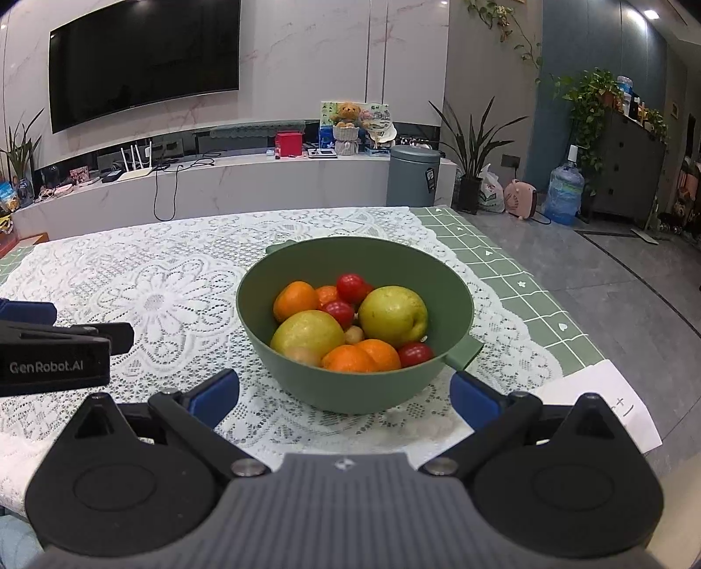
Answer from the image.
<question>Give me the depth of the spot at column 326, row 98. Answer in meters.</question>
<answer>1.61 metres</answer>
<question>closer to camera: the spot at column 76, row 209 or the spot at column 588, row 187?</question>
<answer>the spot at column 76, row 209</answer>
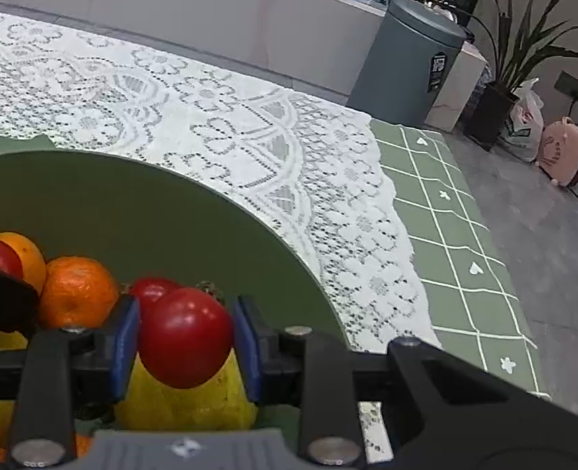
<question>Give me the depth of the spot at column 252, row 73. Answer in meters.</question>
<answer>1.53 metres</answer>
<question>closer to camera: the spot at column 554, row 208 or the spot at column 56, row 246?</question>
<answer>the spot at column 56, row 246</answer>
